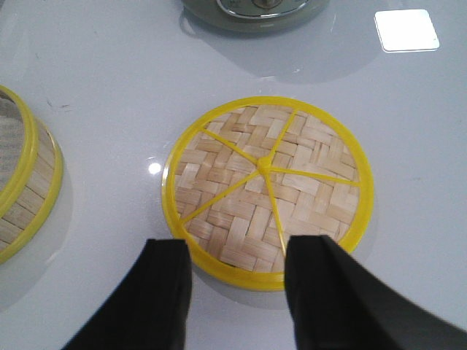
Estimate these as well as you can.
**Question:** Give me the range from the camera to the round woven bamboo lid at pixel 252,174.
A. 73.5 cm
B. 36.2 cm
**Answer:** B.

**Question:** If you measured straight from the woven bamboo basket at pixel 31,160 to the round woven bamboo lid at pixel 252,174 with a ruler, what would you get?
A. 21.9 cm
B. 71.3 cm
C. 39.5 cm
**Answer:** A.

